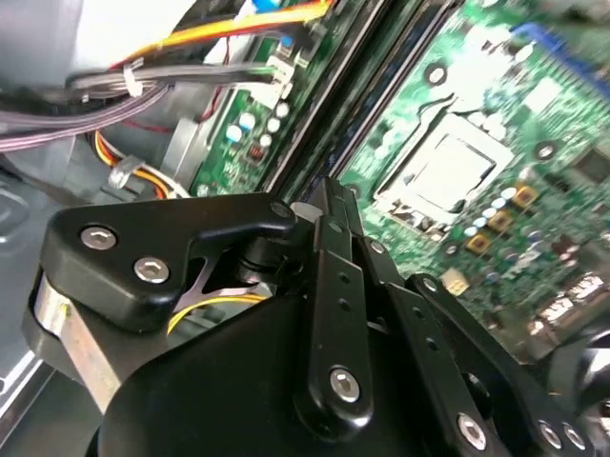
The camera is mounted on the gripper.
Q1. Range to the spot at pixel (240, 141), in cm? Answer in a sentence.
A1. In this image, the depth of the spot at pixel (240, 141) is roughly 20 cm.

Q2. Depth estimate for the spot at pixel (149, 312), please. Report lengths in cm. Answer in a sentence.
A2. The distance between the lens and the spot at pixel (149, 312) is 7 cm.

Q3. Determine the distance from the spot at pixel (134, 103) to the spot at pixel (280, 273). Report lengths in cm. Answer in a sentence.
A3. The 3D distance between the spot at pixel (134, 103) and the spot at pixel (280, 273) comes to 9 cm.

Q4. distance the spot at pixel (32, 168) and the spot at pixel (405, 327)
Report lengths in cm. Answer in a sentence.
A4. The Euclidean distance from the spot at pixel (32, 168) to the spot at pixel (405, 327) measures 17 cm.

